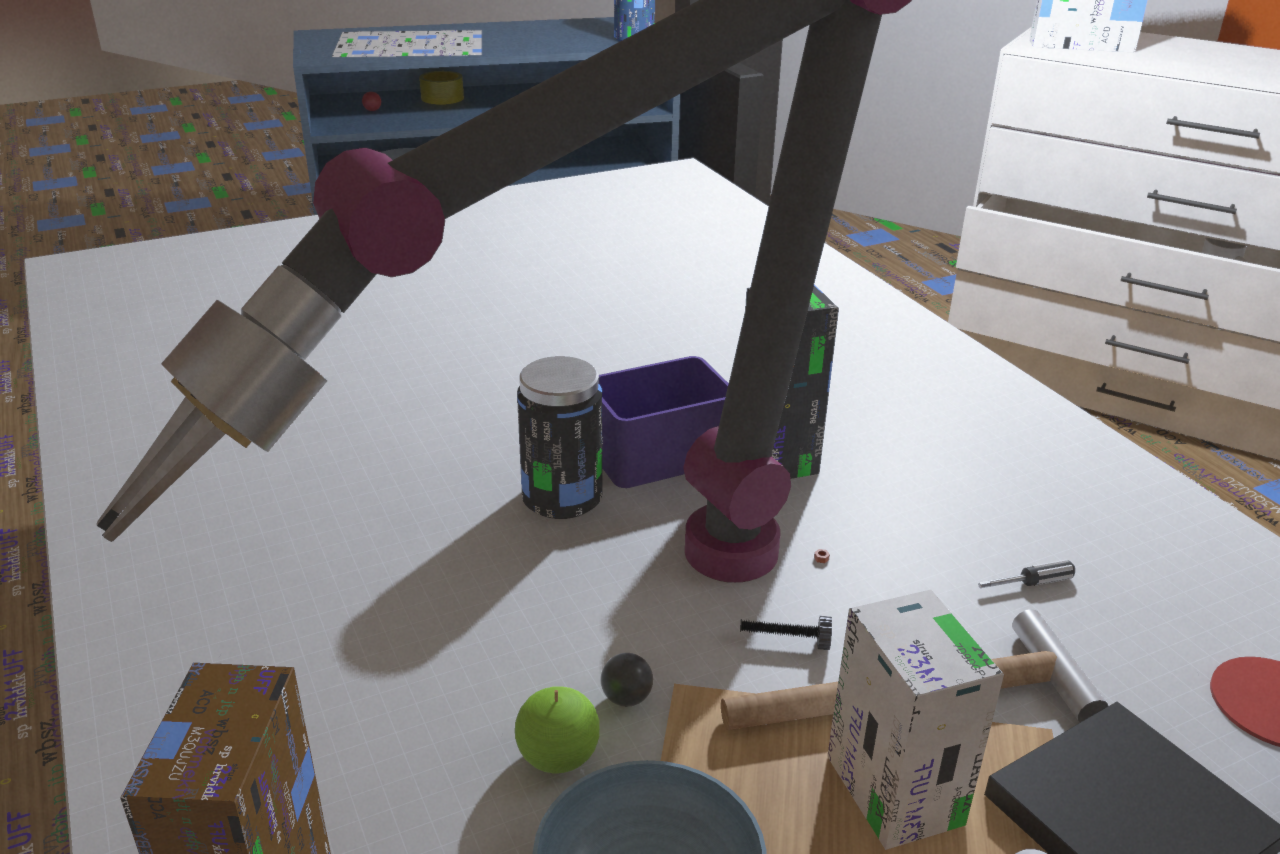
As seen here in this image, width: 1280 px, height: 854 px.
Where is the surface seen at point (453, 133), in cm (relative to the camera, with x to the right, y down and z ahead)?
(-12.9, -20.2, 79.0)

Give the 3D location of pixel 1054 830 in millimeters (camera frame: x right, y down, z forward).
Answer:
(291, 284, 806)

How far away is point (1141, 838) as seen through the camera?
801 millimetres

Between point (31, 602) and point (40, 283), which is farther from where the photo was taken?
point (31, 602)

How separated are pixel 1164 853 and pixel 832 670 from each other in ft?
0.926

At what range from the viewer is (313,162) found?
2.330 meters

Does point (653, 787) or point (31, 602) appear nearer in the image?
point (653, 787)

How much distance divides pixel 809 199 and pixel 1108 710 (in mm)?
468

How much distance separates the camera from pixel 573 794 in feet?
2.647

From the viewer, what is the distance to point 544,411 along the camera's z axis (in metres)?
1.076

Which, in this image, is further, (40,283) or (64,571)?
(40,283)

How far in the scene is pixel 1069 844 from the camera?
0.796 meters

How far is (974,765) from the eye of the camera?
0.798 m

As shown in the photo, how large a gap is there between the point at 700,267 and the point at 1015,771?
0.971m

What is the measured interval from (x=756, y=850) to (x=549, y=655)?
0.275m

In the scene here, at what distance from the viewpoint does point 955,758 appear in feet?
2.579

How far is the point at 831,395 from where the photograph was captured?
53.60 inches
